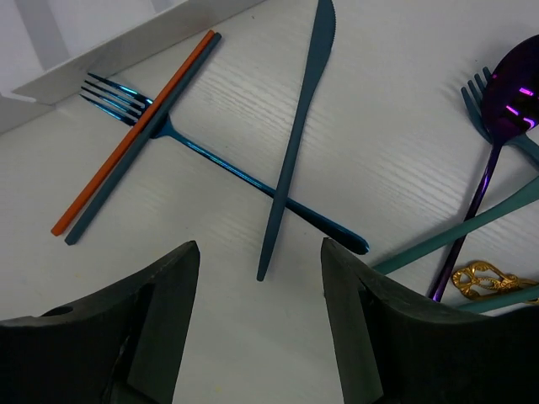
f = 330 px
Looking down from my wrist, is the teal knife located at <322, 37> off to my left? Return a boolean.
False
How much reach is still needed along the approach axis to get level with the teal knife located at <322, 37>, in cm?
~13.0 cm.
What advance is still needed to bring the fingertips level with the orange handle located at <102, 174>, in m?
~0.087 m.
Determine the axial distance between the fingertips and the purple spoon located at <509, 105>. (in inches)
~2.8 in.
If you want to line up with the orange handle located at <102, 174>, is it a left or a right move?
Left.
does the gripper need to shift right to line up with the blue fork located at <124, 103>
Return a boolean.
False
